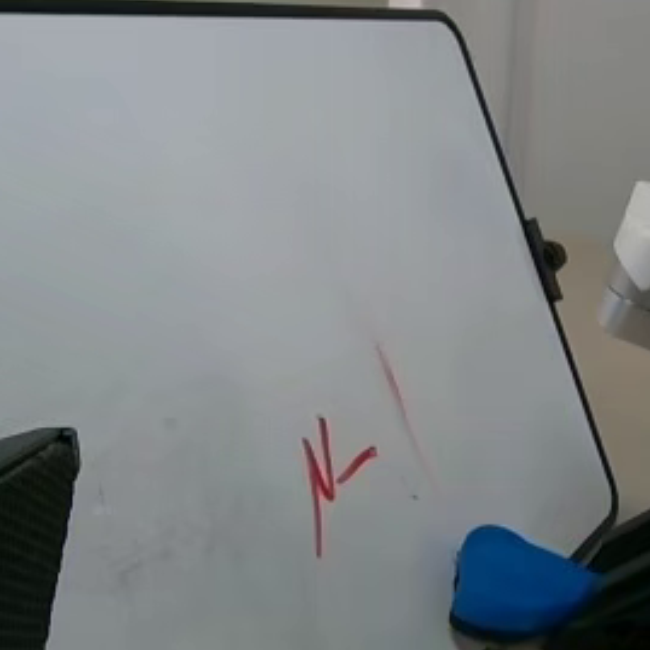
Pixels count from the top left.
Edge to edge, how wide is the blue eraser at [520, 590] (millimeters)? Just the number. 33
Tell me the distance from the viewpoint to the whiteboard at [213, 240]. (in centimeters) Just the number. 24.3
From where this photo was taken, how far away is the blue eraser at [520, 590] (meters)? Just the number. 0.264
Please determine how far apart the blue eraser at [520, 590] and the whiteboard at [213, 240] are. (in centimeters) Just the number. 12.7
